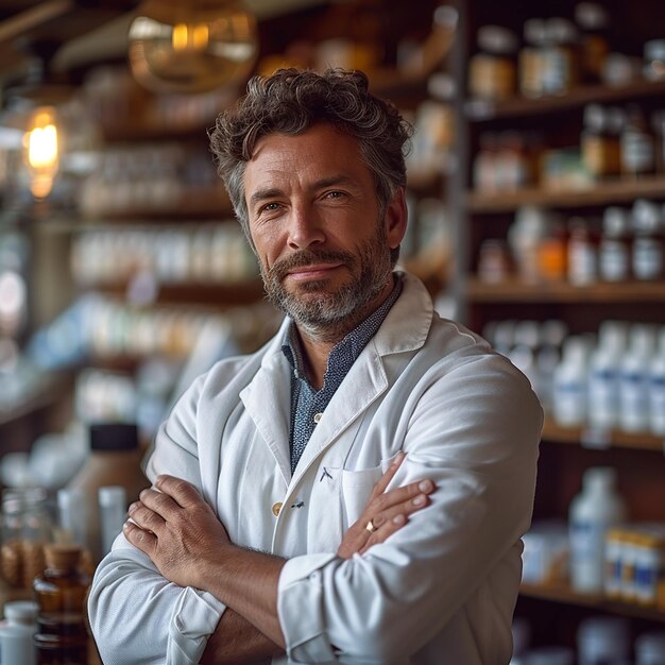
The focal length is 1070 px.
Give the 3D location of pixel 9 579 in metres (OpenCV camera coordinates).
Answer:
(-0.66, 0.50, 2.17)

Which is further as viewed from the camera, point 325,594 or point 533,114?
point 533,114

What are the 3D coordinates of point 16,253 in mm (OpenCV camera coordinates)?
(-2177, -545, 7383)

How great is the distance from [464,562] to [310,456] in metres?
0.33

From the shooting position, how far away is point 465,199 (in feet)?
11.6

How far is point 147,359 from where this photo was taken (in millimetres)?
5918

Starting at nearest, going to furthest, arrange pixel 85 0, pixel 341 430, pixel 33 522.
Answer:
pixel 341 430
pixel 33 522
pixel 85 0

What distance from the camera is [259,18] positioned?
517 centimetres

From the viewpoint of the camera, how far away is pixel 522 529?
4.91 feet

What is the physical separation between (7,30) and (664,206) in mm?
1972

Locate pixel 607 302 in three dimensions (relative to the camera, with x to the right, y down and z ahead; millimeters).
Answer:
(902, -99, 3520)

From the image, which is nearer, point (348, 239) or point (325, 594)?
point (325, 594)

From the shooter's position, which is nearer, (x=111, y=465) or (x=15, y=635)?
(x=15, y=635)

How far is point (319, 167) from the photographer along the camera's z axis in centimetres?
165

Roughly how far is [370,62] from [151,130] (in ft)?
5.67

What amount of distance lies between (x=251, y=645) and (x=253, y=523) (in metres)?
0.22

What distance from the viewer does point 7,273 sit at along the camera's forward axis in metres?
7.36

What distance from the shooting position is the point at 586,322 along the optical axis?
3.57 meters

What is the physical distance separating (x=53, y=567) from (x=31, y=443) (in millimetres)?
5013

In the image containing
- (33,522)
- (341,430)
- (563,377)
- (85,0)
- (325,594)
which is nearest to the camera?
(325,594)

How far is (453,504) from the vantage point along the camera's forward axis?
1.40 meters

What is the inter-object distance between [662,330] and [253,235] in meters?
1.89

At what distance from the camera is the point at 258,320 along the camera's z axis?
16.7 feet
